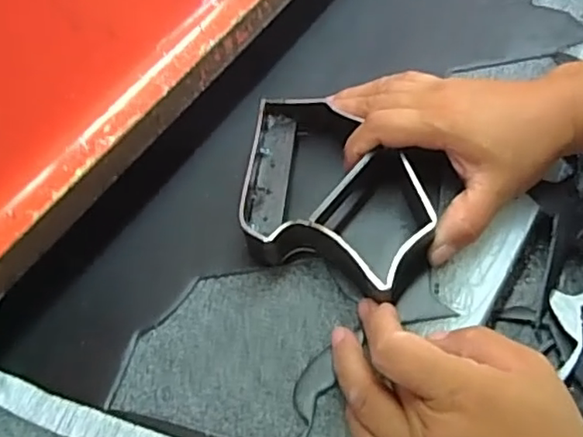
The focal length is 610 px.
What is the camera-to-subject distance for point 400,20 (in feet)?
1.545

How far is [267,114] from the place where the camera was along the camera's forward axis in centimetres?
40.8

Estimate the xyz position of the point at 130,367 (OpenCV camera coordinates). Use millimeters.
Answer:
(-89, 83, 350)

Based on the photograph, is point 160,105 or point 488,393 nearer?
point 488,393

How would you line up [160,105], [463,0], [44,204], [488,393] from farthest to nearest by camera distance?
[463,0]
[160,105]
[44,204]
[488,393]

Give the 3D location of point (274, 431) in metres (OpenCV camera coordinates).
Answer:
(-0.008, 0.110, 0.321)

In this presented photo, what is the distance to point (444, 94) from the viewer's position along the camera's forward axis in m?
0.365

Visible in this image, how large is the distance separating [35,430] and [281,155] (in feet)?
0.684

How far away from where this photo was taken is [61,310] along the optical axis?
374 mm

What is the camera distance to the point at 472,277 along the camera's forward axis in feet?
1.150

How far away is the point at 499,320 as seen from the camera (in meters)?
0.370

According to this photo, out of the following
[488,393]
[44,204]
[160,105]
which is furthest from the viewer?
[160,105]

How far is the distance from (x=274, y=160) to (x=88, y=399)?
17.5 cm

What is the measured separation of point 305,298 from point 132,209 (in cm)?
13.3

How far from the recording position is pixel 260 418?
1.071ft

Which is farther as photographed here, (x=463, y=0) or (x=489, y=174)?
(x=463, y=0)

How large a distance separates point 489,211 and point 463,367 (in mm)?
109

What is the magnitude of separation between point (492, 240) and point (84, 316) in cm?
24.9

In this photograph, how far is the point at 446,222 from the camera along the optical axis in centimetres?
34.5

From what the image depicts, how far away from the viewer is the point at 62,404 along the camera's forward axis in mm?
343

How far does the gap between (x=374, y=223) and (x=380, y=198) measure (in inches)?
0.79

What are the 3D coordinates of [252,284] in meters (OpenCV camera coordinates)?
(-0.023, 0.039, 0.369)

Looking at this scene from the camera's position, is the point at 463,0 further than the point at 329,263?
Yes
